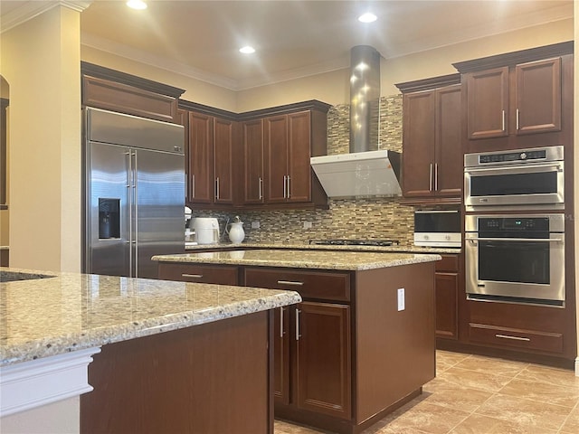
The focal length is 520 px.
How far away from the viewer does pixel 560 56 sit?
155 inches

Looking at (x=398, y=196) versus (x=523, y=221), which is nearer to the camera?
(x=523, y=221)

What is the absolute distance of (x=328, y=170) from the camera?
5.45 meters

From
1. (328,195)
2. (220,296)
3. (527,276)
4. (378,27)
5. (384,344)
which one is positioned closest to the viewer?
(220,296)

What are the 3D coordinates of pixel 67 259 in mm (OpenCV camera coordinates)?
(-1722, 326, 3998)

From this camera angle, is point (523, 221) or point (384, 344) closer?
point (384, 344)

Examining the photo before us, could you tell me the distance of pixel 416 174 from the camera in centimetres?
482

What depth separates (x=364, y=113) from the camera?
17.6ft

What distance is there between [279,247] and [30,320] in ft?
14.8

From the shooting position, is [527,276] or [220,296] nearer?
[220,296]

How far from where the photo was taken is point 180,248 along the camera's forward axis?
4906 mm

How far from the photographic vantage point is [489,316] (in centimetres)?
422

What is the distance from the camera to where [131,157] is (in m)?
4.44

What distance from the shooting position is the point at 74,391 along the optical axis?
0.92m

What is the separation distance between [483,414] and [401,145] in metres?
3.03

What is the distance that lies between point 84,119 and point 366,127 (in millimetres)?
2732

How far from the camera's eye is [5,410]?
812mm

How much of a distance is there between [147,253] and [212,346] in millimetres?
3479

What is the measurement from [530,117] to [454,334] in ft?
6.16

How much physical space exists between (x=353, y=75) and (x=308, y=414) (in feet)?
12.1

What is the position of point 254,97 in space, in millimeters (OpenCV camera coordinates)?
(-443, -1525, 6559)

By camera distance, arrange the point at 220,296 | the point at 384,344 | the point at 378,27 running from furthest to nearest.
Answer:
the point at 378,27 > the point at 384,344 > the point at 220,296

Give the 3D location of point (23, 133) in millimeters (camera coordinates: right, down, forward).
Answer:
(-2221, -700, 4312)
